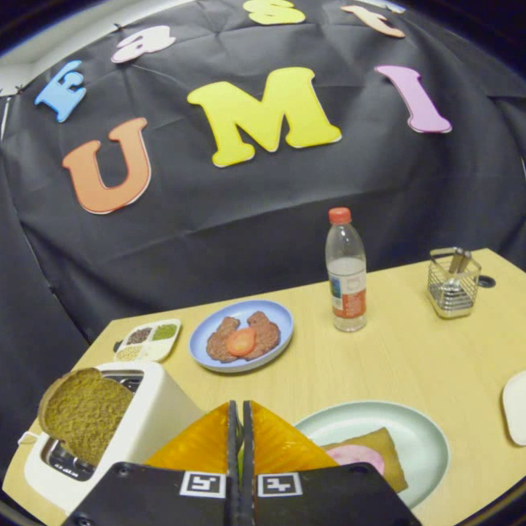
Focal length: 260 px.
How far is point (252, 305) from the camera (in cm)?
59.1
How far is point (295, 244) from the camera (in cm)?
70.8
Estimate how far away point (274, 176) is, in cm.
63.1
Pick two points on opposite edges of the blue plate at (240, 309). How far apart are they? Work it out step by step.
Actual span ~ 21.1 cm
Opposite edges: (191, 354), (292, 320)
Span in pixels = sqrt((292 - 191)**2 + (354 - 320)**2) = 107 px
